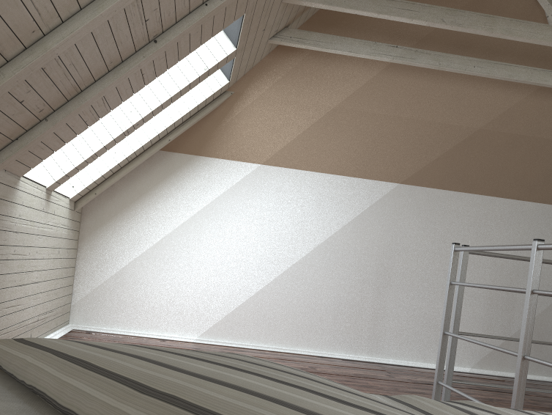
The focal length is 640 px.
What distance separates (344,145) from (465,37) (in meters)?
1.00

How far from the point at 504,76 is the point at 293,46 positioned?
4.15ft

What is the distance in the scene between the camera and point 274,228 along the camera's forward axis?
4.56m

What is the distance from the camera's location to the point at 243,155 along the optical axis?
454cm

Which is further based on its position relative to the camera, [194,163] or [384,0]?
[194,163]

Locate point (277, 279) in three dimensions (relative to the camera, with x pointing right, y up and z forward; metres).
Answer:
(0.01, -0.51, 4.53)

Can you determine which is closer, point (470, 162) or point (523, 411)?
point (523, 411)

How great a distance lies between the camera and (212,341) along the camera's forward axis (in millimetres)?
4424

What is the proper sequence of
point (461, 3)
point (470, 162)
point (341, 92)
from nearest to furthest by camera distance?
point (461, 3), point (341, 92), point (470, 162)

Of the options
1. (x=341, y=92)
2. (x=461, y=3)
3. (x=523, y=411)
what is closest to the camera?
(x=523, y=411)

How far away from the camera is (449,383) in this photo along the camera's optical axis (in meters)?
3.24

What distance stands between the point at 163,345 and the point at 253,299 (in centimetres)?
76

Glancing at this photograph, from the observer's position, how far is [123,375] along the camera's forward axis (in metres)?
0.55

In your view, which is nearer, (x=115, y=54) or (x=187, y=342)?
(x=115, y=54)

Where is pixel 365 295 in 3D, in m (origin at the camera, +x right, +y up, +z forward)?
(0.64, -0.64, 4.61)

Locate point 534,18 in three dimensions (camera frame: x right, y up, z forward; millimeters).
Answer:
(1568, 1136, 4123)

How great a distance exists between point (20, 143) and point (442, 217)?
3213 mm

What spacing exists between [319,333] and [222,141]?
4.95 feet

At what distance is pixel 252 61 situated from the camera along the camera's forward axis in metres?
4.04

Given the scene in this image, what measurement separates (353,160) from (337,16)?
39.1 inches

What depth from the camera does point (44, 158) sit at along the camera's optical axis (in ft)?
9.16

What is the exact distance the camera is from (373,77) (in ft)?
14.0

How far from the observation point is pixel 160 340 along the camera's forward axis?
14.1 feet
